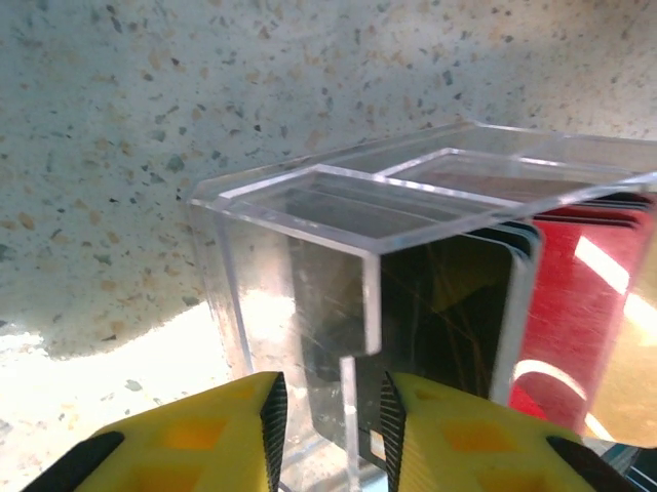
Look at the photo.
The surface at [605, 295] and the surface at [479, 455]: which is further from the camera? The surface at [605, 295].
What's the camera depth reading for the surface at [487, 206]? 0.080 m.
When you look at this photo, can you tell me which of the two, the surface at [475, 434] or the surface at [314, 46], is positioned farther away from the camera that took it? The surface at [314, 46].
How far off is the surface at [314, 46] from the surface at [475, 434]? 0.089 m.
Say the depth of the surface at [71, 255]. 0.083 m.
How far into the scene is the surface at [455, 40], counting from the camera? 0.116 m.
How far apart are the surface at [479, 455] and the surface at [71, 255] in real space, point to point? 0.085 m.
